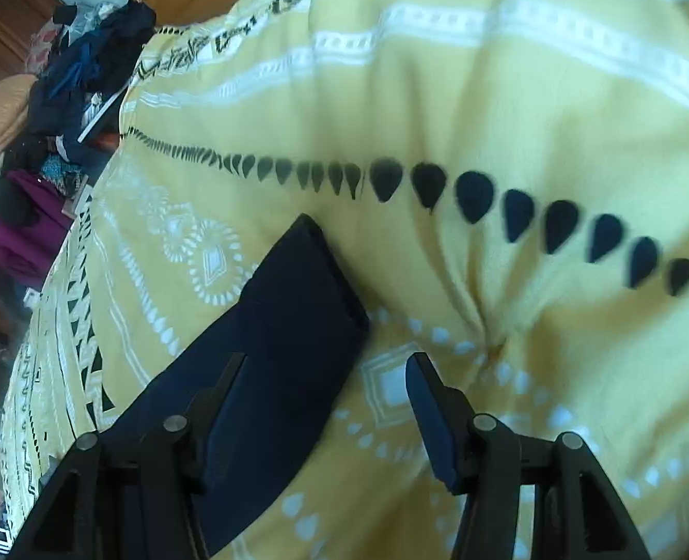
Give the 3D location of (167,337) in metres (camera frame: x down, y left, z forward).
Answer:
(0.043, 0.132, 0.209)

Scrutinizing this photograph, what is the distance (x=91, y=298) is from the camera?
0.33 metres

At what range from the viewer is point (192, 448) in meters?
0.06

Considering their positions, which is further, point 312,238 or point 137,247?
point 137,247

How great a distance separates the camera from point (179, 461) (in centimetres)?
5.8

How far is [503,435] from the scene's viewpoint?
0.213ft

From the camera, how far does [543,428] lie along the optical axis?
91 millimetres

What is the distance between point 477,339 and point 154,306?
0.24 metres

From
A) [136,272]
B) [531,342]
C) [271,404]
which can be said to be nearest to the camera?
[531,342]

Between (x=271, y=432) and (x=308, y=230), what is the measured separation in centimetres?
10.4

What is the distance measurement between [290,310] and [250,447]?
0.07 meters

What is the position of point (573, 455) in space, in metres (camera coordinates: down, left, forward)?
(0.041, -0.056, 0.053)

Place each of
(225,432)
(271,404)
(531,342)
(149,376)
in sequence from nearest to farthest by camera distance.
(225,432) → (531,342) → (271,404) → (149,376)

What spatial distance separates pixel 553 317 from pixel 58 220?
160.3cm

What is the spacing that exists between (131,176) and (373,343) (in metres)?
0.43

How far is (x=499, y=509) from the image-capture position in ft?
0.14

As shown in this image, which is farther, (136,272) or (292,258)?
(136,272)

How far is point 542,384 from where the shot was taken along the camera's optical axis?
97 millimetres

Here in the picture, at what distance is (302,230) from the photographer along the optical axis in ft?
0.55

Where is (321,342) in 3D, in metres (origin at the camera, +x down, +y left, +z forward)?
(0.029, 0.011, 0.147)

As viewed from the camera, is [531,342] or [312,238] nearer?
[531,342]

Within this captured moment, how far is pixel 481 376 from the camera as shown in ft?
0.38

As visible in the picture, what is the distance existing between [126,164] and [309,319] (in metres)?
0.47
